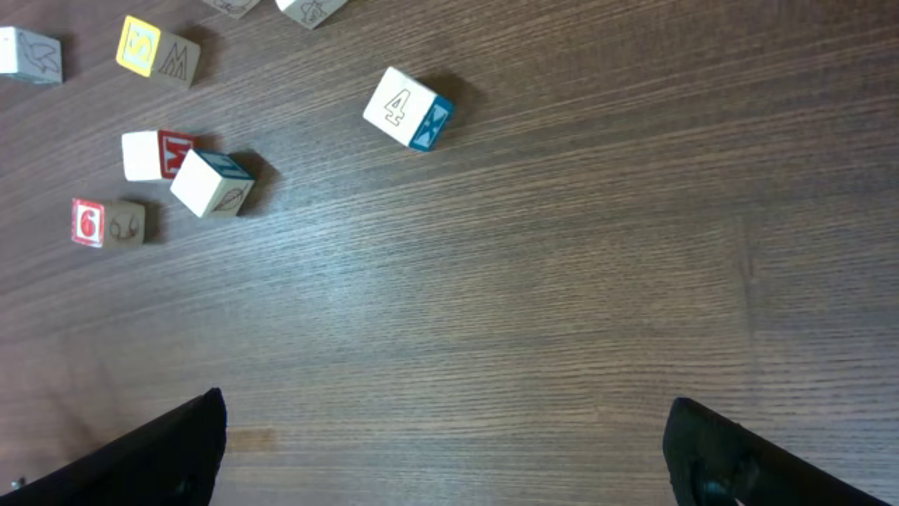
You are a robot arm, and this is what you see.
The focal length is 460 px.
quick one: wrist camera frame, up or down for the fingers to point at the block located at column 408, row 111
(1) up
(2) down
(1) up
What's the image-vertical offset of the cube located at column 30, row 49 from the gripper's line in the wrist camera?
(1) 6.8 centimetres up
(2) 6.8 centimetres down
(1) 6.8 centimetres up
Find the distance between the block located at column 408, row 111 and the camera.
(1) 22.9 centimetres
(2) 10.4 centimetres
(1) 22.9 centimetres
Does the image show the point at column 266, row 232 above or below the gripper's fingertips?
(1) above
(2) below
(1) above
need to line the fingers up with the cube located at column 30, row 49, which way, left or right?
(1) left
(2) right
(1) left
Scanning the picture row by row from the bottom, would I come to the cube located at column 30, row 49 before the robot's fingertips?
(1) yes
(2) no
(2) no
